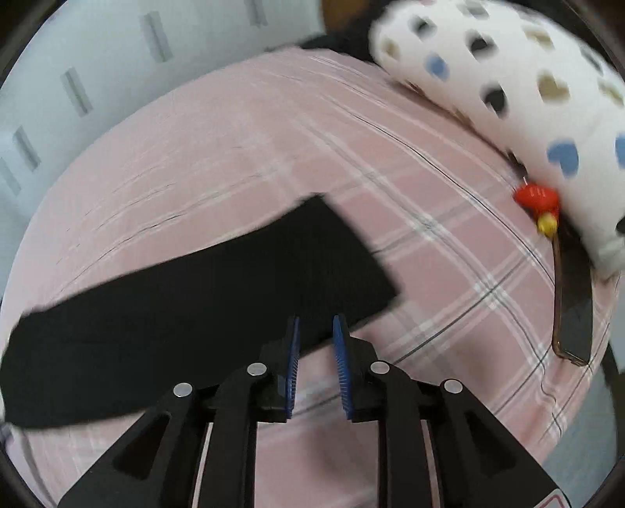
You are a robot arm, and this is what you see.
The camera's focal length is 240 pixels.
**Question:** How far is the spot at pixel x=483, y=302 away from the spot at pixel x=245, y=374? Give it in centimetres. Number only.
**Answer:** 14.6

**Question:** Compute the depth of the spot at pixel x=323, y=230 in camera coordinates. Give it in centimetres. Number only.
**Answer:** 17.8

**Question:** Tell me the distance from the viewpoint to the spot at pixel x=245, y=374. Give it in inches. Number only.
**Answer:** 2.9

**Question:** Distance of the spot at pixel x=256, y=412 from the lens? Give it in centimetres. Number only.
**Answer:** 6.5

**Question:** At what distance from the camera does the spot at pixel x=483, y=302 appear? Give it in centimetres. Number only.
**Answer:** 13.1

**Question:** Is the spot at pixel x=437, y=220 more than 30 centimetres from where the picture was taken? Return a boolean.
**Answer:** False

